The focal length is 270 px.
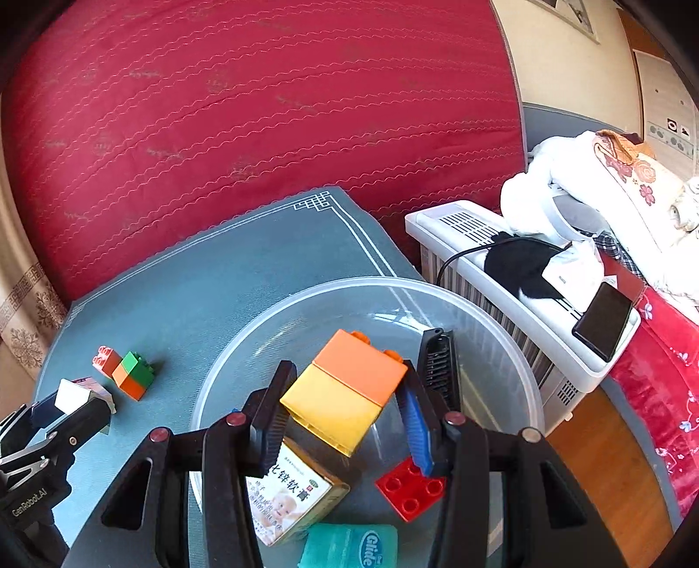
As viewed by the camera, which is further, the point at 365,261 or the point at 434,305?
the point at 365,261

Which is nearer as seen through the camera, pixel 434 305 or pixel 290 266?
pixel 434 305

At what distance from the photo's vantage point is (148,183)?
457mm

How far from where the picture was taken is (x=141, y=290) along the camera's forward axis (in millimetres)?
391

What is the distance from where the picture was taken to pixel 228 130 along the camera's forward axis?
0.469 metres

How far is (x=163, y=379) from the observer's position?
0.763ft

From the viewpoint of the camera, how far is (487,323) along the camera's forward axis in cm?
16.4

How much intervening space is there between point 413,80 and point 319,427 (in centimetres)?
76.9

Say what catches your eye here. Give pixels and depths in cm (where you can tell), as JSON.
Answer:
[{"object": "red quilted bedspread", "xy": [261, 109], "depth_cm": 46.6}, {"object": "bowl", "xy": [305, 306], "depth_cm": 21.7}, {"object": "ointment box", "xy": [297, 493], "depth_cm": 10.4}, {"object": "phone", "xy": [602, 323]}, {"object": "teal Glide box", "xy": [349, 545]}, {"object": "white heater", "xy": [531, 327], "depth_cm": 32.8}]

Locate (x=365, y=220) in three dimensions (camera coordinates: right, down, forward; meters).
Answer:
(0.031, -0.112, 0.371)

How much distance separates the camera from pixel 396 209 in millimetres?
686

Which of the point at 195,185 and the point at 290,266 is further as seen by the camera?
the point at 195,185

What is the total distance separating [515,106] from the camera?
2.008 feet

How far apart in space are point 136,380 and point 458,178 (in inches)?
33.97

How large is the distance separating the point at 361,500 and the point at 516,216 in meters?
0.529

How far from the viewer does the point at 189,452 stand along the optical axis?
6.3 cm

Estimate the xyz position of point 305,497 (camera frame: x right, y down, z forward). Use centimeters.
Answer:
(-1.9, 9.5, 10.2)

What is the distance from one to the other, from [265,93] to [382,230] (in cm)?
43.8
